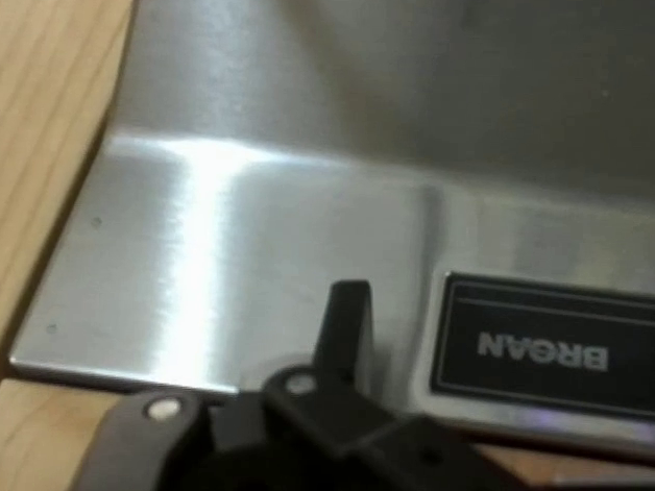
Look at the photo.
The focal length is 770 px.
Q: Tell me whether point (x=224, y=133) is closer to the camera than the narrow black control panel at pixel (x=641, y=329).
A: no
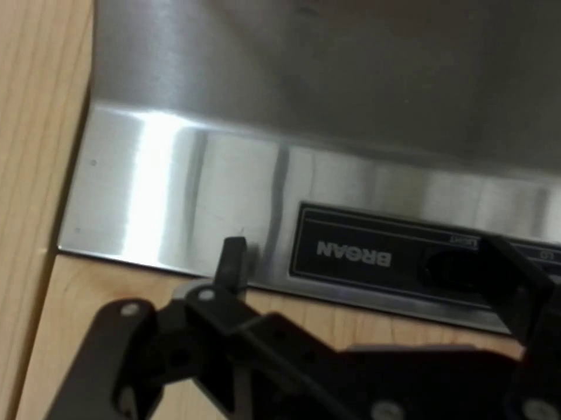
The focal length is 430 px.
Q: Tell me whether the black BROAN panel at pixel (x=355, y=253) is closer to the camera than point (x=324, y=354).
A: no
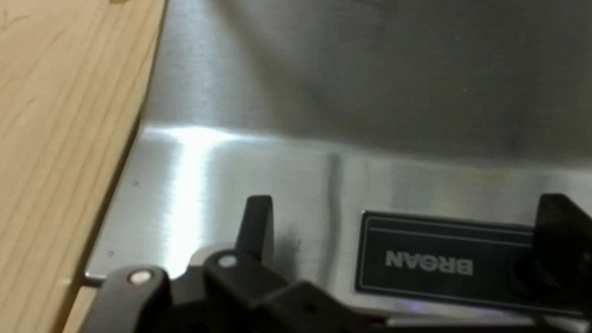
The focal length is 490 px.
Q: Tell me whether the side cabinet at pixel (x=6, y=127) is closer to the camera than point (x=540, y=21).
A: no
